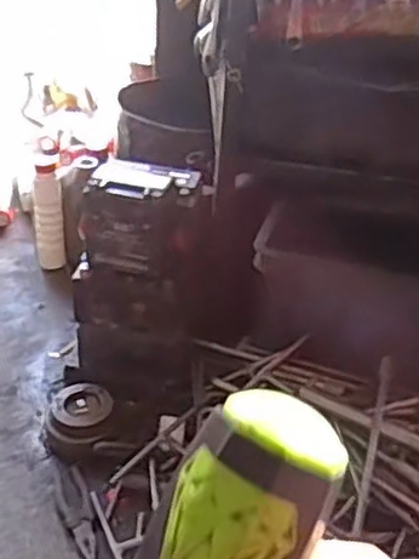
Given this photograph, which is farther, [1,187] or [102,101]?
[102,101]

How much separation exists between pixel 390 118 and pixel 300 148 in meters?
0.134

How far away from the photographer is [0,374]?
126.6cm

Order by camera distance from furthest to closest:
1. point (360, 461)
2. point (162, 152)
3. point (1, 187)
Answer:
point (1, 187), point (162, 152), point (360, 461)

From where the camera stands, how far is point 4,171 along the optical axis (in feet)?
5.903

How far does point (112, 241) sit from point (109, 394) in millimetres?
230

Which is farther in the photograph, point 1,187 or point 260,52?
point 1,187

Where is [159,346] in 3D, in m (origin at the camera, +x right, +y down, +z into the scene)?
(-0.072, 0.096, 1.138)

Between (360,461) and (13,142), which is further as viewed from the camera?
(13,142)

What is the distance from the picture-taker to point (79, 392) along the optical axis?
1.161 meters

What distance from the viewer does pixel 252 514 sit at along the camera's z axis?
156 millimetres

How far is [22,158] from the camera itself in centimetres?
186.1

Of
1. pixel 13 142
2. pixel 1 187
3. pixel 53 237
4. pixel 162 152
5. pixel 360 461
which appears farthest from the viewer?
pixel 13 142

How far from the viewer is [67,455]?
1119 millimetres

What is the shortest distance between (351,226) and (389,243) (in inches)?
2.36

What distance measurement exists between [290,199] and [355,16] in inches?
11.03

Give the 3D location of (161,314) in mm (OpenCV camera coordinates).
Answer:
(-67, 49, 1107)

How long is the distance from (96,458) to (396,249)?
0.524 metres

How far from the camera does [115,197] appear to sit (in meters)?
1.052

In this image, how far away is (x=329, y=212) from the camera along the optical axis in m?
1.144

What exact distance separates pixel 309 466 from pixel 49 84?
2.197 metres

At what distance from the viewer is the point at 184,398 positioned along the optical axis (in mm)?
1180

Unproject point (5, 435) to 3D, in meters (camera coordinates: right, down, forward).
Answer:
(-0.298, 0.228, 1.155)
